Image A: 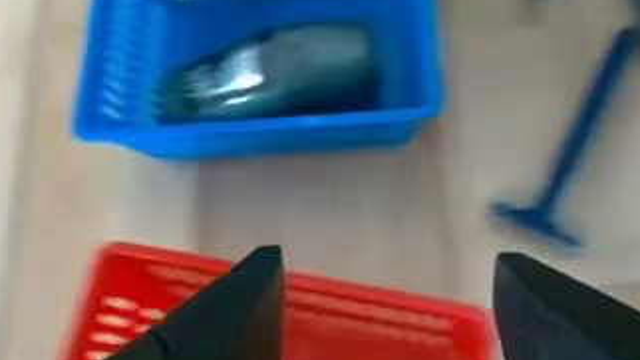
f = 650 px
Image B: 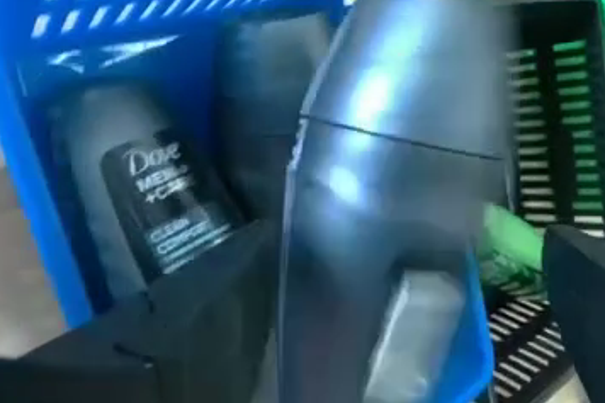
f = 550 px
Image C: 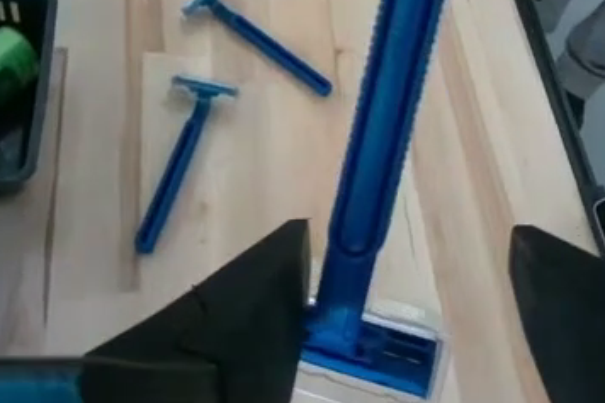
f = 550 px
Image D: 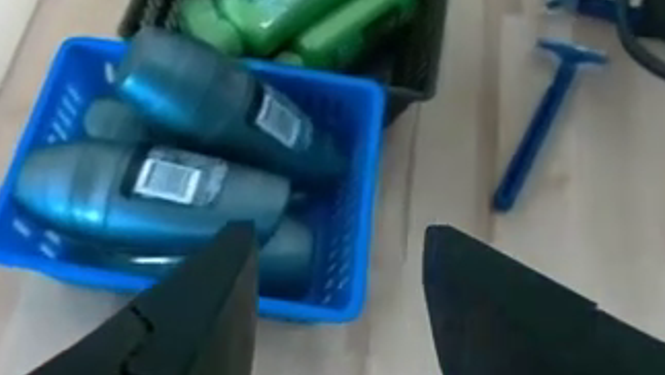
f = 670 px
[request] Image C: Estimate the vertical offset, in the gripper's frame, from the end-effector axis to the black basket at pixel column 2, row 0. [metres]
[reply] The black basket at pixel column 2, row 0 is 0.031 m up.
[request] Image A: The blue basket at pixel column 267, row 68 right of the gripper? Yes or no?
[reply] No.
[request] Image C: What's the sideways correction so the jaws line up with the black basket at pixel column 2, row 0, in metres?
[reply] 0.202 m left to line up with the black basket at pixel column 2, row 0.
